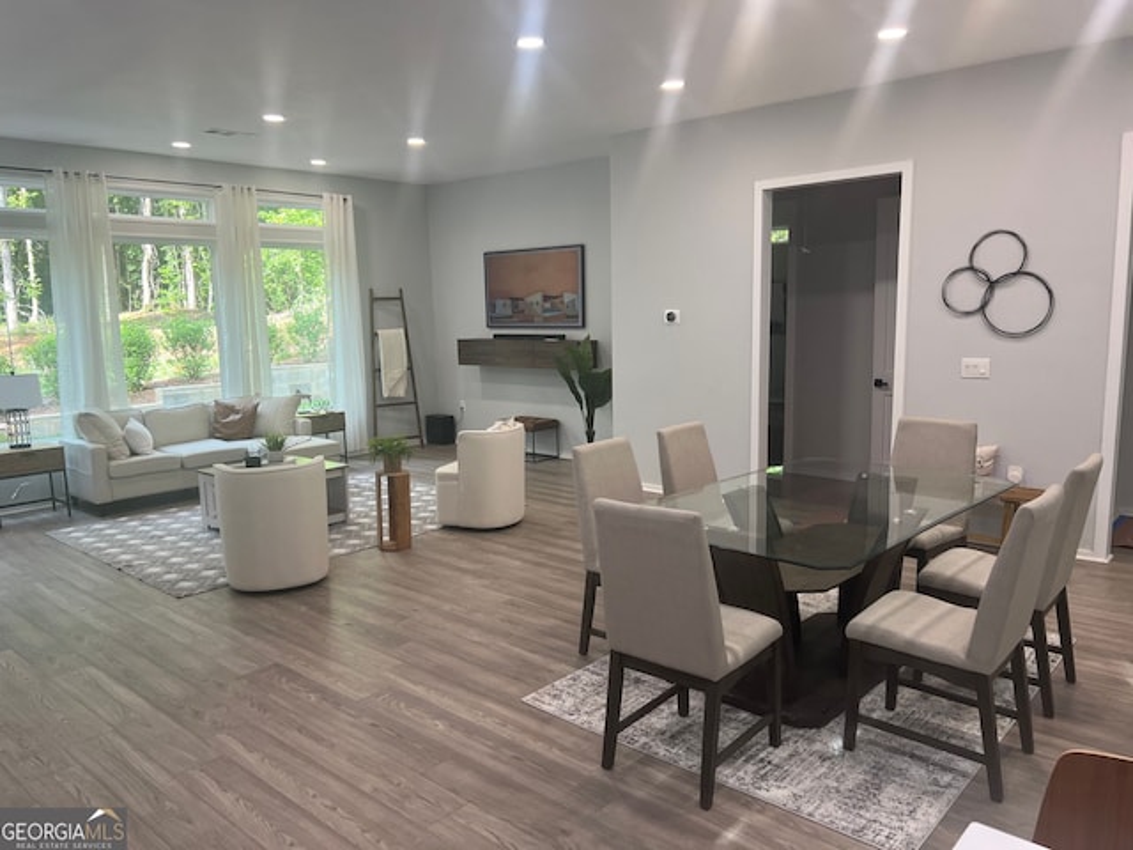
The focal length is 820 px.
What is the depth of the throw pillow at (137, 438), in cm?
644.5
